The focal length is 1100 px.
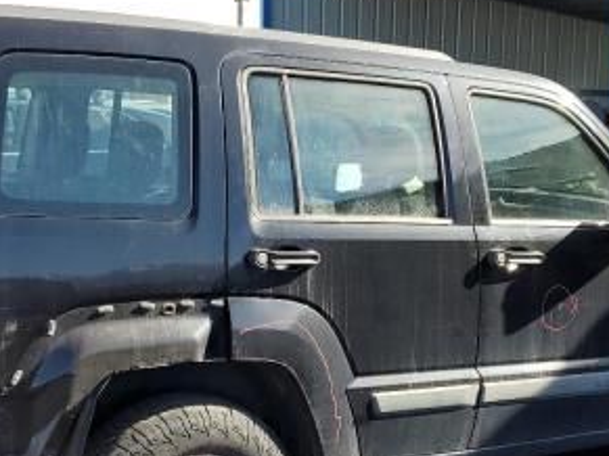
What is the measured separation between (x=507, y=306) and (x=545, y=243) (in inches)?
12.0

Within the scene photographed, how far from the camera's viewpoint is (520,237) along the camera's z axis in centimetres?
427

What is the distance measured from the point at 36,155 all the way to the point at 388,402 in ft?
4.93

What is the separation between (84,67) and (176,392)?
108 cm

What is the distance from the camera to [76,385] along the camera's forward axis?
3301mm

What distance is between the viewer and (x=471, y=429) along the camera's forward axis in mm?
4161

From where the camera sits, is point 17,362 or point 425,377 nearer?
point 17,362

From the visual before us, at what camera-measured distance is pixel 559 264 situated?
4.38m

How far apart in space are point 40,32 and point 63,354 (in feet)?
3.26

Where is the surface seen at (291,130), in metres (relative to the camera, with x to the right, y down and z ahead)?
(-0.04, -0.34, 3.87)

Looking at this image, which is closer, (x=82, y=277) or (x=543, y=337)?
(x=82, y=277)

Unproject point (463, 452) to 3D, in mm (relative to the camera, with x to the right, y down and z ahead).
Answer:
(606, 857, 4162)

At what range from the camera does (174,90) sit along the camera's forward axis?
144 inches

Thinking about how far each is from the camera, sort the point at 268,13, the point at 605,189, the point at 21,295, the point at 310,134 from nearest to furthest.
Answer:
the point at 21,295
the point at 310,134
the point at 605,189
the point at 268,13

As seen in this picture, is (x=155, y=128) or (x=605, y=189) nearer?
(x=155, y=128)

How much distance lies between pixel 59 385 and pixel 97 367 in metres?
0.13

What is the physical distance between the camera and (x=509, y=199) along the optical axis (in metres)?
4.32

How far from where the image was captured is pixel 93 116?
11.5ft

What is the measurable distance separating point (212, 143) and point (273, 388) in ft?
2.81

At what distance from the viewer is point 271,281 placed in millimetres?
3687

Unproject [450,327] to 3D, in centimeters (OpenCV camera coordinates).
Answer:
(55, 37, 411)

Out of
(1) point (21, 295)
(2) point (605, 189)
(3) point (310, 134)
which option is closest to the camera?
(1) point (21, 295)

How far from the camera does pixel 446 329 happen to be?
410 centimetres
